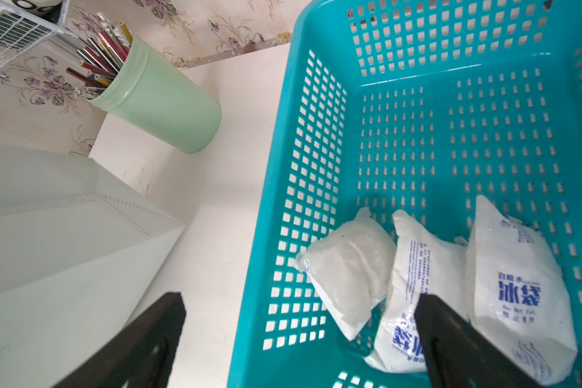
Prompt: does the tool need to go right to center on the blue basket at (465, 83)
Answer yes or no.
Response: Yes.

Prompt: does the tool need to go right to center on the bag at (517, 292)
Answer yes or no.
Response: Yes.

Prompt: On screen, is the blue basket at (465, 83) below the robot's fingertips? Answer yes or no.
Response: No.

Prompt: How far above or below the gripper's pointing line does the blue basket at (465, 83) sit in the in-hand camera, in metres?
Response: 0.044 meters up.

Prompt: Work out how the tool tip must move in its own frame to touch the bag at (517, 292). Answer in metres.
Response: 0.141 meters right / 0.050 meters down / 0.046 meters forward.

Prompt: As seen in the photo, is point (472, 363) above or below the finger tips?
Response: Below.

